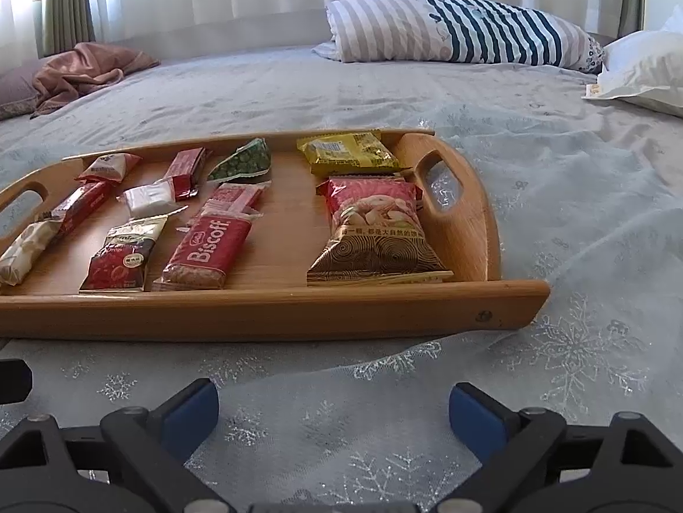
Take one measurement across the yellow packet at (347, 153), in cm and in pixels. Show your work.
Actual size ≈ 7.1 cm
Edges: (304, 155), (390, 152)
Apparent size = √((390 − 304)² + (155 − 152)²) = 86 px
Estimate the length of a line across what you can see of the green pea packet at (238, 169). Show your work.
Actual size ≈ 4.9 cm
Edges: (216, 183), (270, 151)
Apparent size = √((270 − 216)² + (183 − 151)²) = 63 px
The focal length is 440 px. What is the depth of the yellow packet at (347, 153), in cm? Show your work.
Depth = focal length × actual size ÷ apparent size = 440 × 7.1 ÷ 86 = 36.3 cm
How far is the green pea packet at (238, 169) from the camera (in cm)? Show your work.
Depth = focal length × actual size ÷ apparent size = 440 × 4.9 ÷ 63 = 34.2 cm
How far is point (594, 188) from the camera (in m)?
0.326
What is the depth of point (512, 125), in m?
0.429
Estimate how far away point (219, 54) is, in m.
1.474
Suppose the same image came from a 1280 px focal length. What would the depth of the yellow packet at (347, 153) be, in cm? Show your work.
Depth = focal length × actual size ÷ apparent size = 1280 × 7.1 ÷ 86 = 105.7 cm
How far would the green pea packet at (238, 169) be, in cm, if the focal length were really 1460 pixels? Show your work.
Depth = focal length × actual size ÷ apparent size = 1460 × 4.9 ÷ 63 = 113.6 cm
